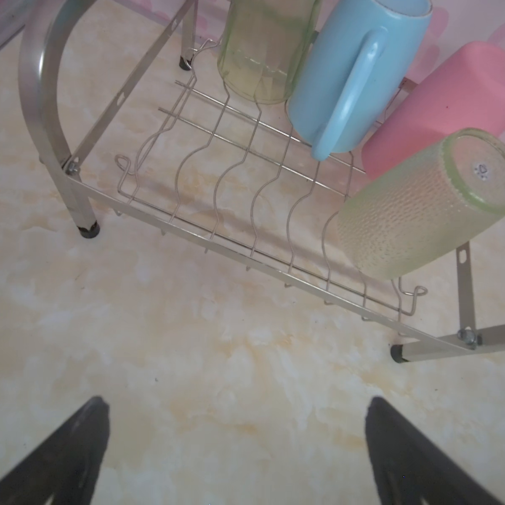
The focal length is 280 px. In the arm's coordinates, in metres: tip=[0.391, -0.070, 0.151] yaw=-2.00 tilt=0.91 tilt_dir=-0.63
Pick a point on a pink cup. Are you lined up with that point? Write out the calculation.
Pink cup: pixel (479, 90)
Going straight down, the gripper lands at: (185, 400)
Gap right in the picture ≈ 0.169 m
Gap up in the picture ≈ 0.178 m
Picture right, in the arm's axes = (cos(yaw), sin(yaw)) = (cos(-2.00), sin(-2.00)) = (-0.416, -0.909)
Picture up, in the arm's axes = (-sin(yaw), cos(yaw)) = (0.909, -0.416)
Move = gap right × picture right + gap up × picture up = 0.169 × (-0.416, -0.909) + 0.178 × (0.909, -0.416) = (0.091, -0.228) m
New position = tip + move = (0.391, -0.070) + (0.091, -0.228) = (0.482, -0.298) m
Length of the move = √(0.091² + (-0.228)²) = 0.245 m
Lined up (within 0.02 m)? 0.245 ≥ 0.02, so no
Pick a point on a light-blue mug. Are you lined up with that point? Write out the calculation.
Light-blue mug: pixel (372, 32)
Going straight down, the gripper lands at: (185, 400)
Gap right in the picture ≈ 0.096 m
Gap up in the picture ≈ 0.212 m
Picture right, in the arm's axes = (cos(yaw), sin(yaw)) = (cos(-2.00), sin(-2.00)) = (-0.416, -0.909)
Picture up, in the arm's axes = (-sin(yaw), cos(yaw)) = (0.909, -0.416)
Move = gap right × picture right + gap up × picture up = 0.096 × (-0.416, -0.909) + 0.212 × (0.909, -0.416) = (0.153, -0.175) m
New position = tip + move = (0.391, -0.070) + (0.153, -0.175) = (0.544, -0.245) m
Length of the move = √(0.153² + (-0.175)²) = 0.232 m
Lined up (within 0.02 m)? 0.232 ≥ 0.02, so no
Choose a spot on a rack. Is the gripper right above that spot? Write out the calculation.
Rack: pixel (293, 251)
Going straight down, the gripper lands at: (185, 400)
Gap right in the picture ≈ 0.101 m
Gap up in the picture ≈ 0.125 m
Picture right, in the arm's axes = (cos(yaw), sin(yaw)) = (cos(-2.00), sin(-2.00)) = (-0.416, -0.909)
Picture up, in the arm's axes = (-sin(yaw), cos(yaw)) = (0.909, -0.416)
Move = gap right × picture right + gap up × picture up = 0.101 × (-0.416, -0.909) + 0.125 × (0.909, -0.416) = (0.072, -0.144) m
New position = tip + move = (0.391, -0.070) + (0.072, -0.144) = (0.463, -0.214) m
Length of the move = √(0.072² + (-0.144)²) = 0.161 m
Lined up (within 0.02 m)? 0.161 ≥ 0.02, so no
